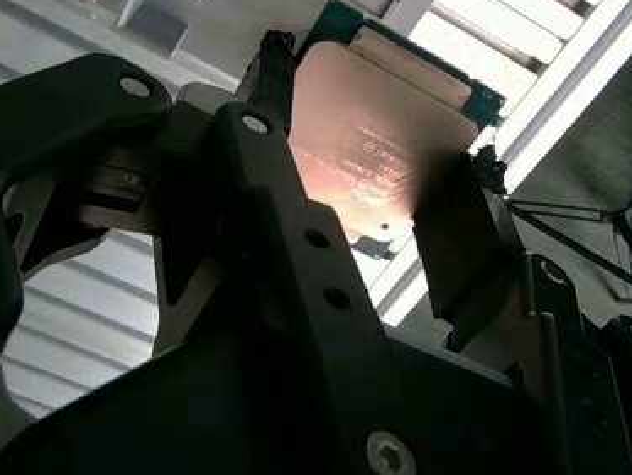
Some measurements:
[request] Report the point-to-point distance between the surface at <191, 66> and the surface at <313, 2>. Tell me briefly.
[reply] Somewhere around 8.3 centimeters.
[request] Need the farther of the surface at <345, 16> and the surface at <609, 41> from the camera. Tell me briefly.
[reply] The surface at <609, 41>, I'd say.
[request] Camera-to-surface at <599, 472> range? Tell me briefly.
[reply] It's 7.7 centimeters away.
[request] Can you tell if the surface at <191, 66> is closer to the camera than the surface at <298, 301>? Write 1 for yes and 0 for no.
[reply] 0
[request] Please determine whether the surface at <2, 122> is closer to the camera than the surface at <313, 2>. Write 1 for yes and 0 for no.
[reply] 1
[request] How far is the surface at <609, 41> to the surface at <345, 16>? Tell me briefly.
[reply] 29.3 centimeters
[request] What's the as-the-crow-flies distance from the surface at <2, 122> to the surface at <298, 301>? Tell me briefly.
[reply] They're about 4.4 centimeters apart.
